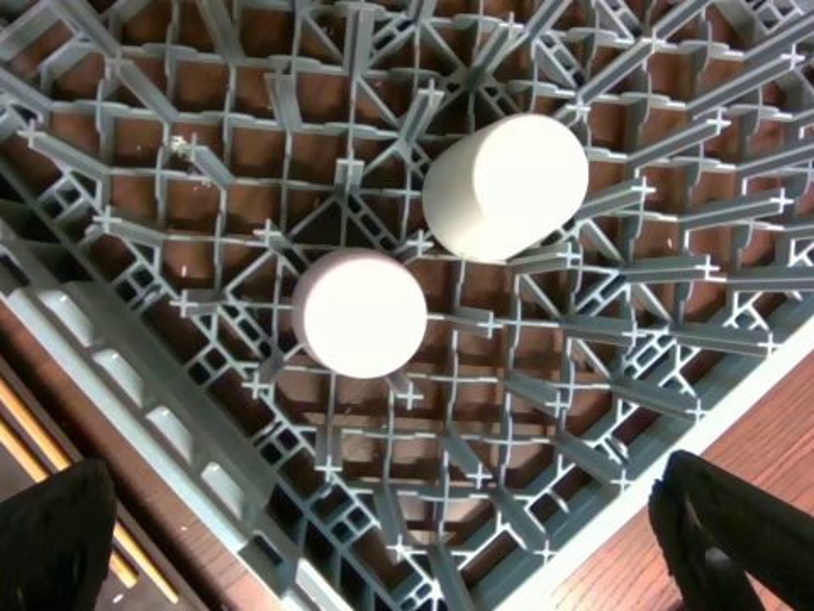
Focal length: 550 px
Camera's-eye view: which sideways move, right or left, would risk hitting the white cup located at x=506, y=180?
right

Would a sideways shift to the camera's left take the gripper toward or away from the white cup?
away from

